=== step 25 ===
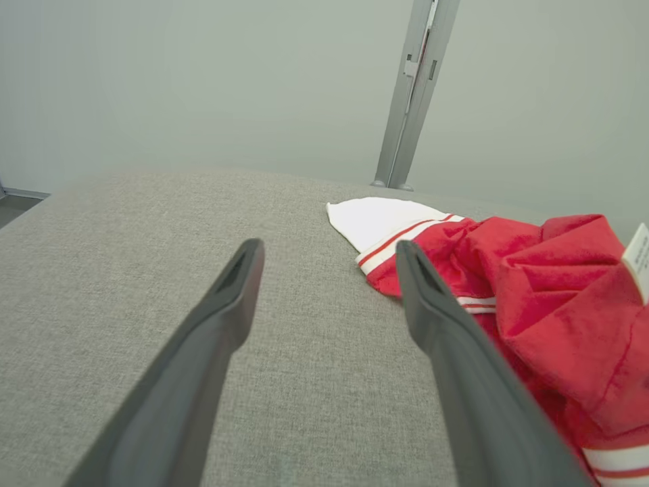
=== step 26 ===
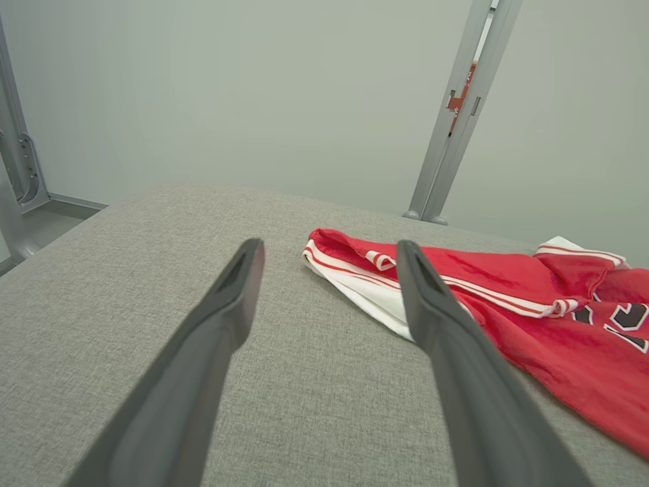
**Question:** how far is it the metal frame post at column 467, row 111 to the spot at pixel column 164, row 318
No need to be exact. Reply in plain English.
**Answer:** They're about 63 cm apart.

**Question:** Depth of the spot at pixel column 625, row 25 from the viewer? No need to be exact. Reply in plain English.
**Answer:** I'd say 52 cm.

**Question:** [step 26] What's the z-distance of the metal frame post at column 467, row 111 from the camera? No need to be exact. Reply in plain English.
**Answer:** It's roughly 63 cm from the lens.

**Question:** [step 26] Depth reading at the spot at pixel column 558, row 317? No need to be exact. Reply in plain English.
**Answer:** The spot at pixel column 558, row 317 sits about 27 cm away.

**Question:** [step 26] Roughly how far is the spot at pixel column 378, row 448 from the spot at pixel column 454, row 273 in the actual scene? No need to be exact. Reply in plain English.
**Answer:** 16 cm

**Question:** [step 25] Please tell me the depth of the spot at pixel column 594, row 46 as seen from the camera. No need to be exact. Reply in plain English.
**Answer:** The spot at pixel column 594, row 46 sits about 57 cm away.

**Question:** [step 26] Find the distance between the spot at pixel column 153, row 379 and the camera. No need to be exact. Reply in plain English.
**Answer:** 6 cm from the camera.

